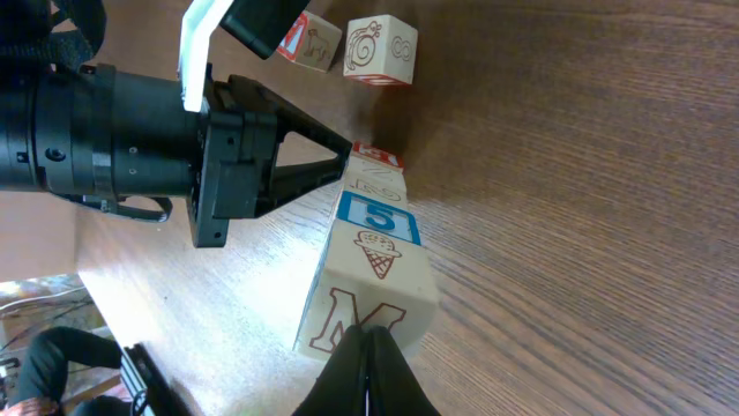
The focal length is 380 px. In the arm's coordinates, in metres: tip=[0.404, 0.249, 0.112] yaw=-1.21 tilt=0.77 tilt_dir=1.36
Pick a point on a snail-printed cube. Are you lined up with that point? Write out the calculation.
Snail-printed cube: at (381, 36)
Where the gripper would land, going straight down: (520, 269)
Gap right in the picture ≈ -0.063 m
Gap up in the picture ≈ 0.121 m
Picture right, in the arm's axes = (cos(yaw), sin(yaw)) = (cos(-1.21), sin(-1.21)) = (0.353, -0.936)
Picture up, in the arm's axes = (-sin(yaw), cos(yaw)) = (0.936, 0.353)
Move = gap right × picture right + gap up × picture up = -0.063 × (0.353, -0.936) + 0.121 × (0.936, 0.353) = (0.091, 0.102) m
New position = tip + move = (0.404, 0.249) + (0.091, 0.102) = (0.495, 0.351) m
Distance to move = √(0.091² + 0.102²) = 0.137 m
Lined up (within 0.02 m)? 0.137 ≥ 0.02, so no
